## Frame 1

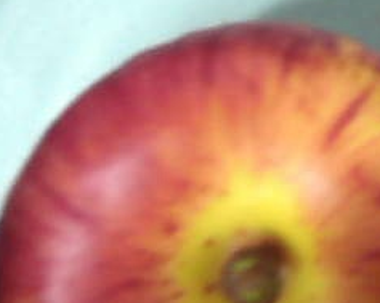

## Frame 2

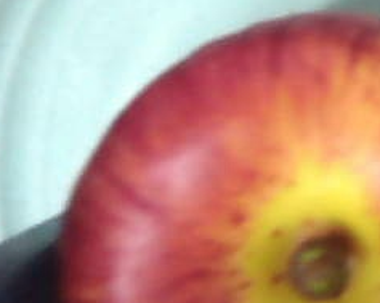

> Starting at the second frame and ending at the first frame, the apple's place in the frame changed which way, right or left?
Left.
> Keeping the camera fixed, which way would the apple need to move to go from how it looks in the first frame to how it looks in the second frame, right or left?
Right.
